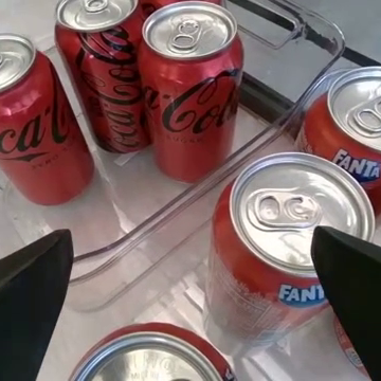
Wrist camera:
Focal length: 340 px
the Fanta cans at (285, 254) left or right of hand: right
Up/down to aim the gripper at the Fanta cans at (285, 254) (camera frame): down
